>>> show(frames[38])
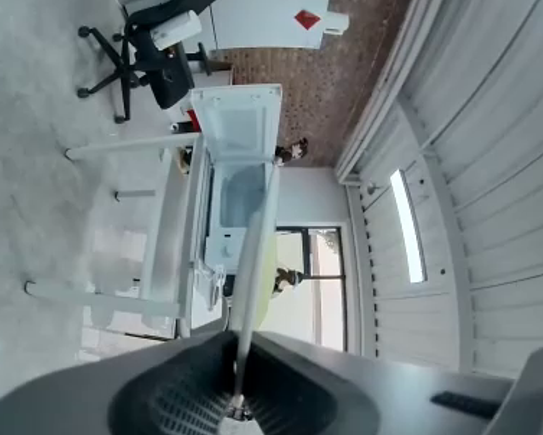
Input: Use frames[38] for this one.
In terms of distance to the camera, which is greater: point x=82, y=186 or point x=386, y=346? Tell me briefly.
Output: point x=386, y=346
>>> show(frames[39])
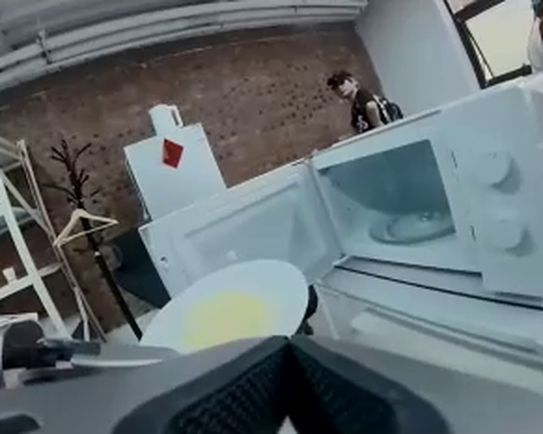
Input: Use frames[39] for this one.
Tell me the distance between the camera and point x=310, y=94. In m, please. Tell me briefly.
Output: Roughly 2.69m from the viewpoint.
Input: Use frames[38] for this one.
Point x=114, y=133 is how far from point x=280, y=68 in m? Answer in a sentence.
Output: My estimate is 1.89m.
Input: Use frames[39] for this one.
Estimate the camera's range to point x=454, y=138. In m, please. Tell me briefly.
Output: About 0.26m.
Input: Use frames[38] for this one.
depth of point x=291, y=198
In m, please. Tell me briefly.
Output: Depth: 3.75m.
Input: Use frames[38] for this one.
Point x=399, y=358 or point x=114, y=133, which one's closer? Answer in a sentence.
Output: I'd say point x=114, y=133.
